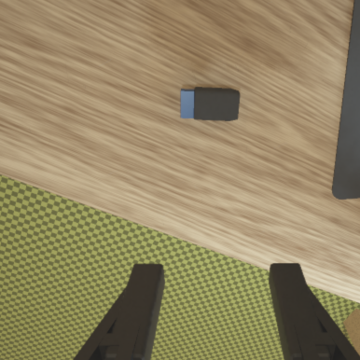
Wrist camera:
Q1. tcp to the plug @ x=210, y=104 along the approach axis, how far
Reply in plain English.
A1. The approach depth from the fingertips to the plug @ x=210, y=104 is about 0.184m.

